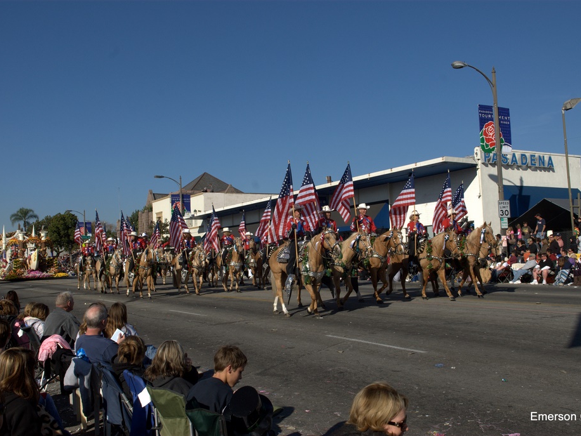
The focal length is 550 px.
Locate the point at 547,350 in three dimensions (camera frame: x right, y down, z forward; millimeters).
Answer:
(4375, 2245, 9341)

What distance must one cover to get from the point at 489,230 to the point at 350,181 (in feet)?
17.0

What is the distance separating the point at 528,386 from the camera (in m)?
7.30

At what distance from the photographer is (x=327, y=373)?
8580 mm

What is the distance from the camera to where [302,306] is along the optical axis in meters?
17.3

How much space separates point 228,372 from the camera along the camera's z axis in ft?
16.9

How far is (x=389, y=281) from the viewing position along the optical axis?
20.1 meters

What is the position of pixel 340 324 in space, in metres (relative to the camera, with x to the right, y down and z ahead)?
(1.20, 2.56, 13.26)

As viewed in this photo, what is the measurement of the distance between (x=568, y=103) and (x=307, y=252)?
22425mm

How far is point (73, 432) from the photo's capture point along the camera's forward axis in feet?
22.8

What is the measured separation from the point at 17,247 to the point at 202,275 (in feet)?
106

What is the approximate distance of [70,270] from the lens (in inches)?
2436

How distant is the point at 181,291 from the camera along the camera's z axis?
26.9 metres

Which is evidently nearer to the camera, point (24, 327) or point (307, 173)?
point (24, 327)

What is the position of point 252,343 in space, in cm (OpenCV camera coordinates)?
(-78, 260, 1145)

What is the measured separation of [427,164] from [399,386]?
2857cm

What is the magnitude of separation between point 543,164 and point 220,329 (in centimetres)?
3204

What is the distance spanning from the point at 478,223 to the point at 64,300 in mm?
31182

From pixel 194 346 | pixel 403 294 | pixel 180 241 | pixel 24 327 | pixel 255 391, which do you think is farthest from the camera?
pixel 180 241

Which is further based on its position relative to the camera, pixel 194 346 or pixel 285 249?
pixel 285 249

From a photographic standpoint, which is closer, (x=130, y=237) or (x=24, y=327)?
(x=24, y=327)

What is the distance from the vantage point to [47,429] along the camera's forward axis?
473cm

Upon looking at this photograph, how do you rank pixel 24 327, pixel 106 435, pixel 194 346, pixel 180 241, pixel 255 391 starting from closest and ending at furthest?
pixel 255 391
pixel 106 435
pixel 24 327
pixel 194 346
pixel 180 241
